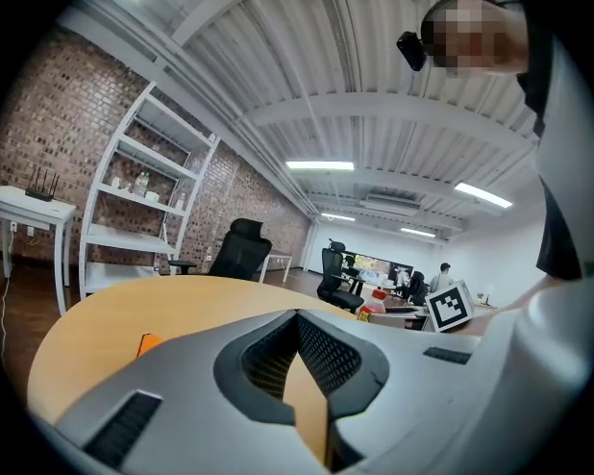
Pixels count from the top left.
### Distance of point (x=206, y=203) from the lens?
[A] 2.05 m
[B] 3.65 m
[A]

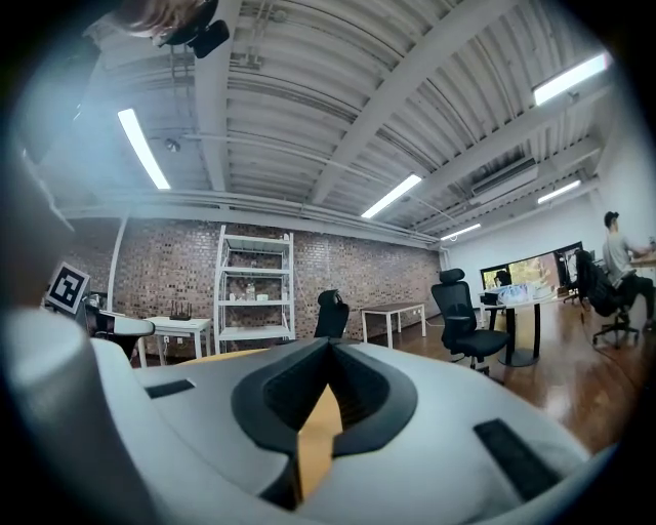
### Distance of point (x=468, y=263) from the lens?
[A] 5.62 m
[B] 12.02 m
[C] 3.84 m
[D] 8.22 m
[C]

